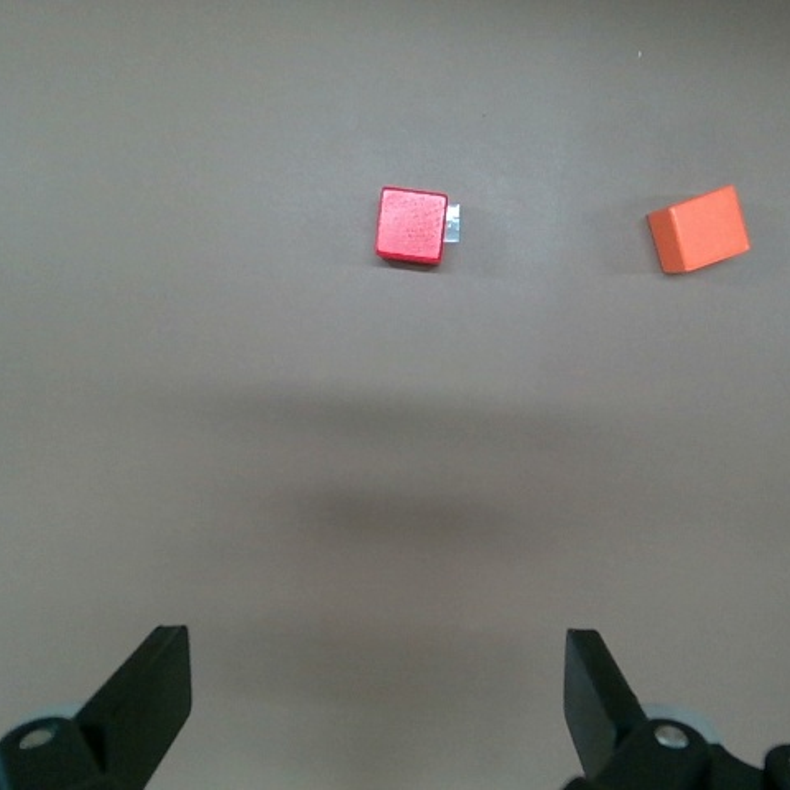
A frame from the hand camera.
Query: Suppose the image is mirrored across its horizontal midline. Is the orange cube at column 698, row 231 then left or right of centre?
Result: right
Query: In the camera's image, would moving the orange cube at column 698, row 231 straight to the left head it toward the red block at column 412, row 214?
Result: yes
